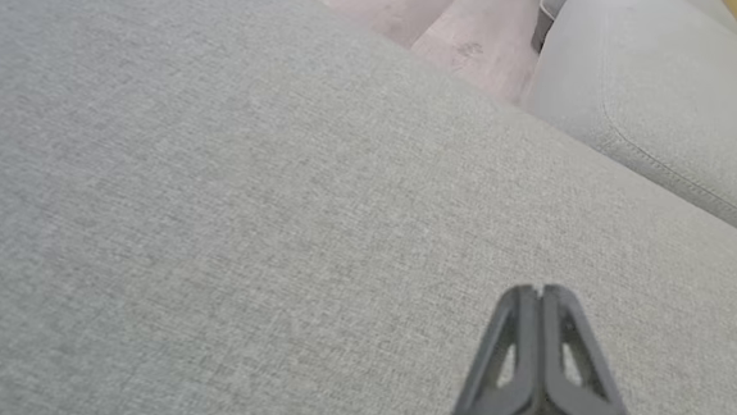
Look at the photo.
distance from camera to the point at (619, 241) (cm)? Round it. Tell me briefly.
The distance between the lens and the point at (619, 241) is 31 centimetres.
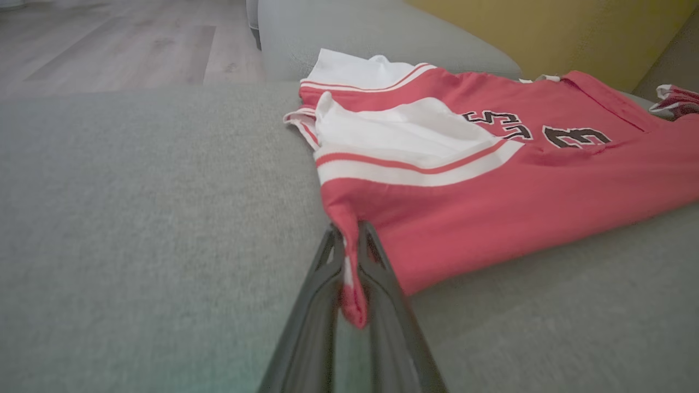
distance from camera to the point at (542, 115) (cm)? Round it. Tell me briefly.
The distance between the lens and the point at (542, 115) is 25 centimetres.
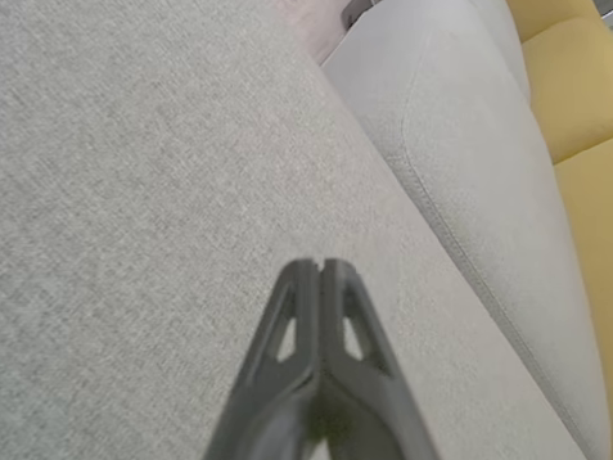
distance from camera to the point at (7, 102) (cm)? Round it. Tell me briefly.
The distance between the lens and the point at (7, 102) is 17 centimetres.
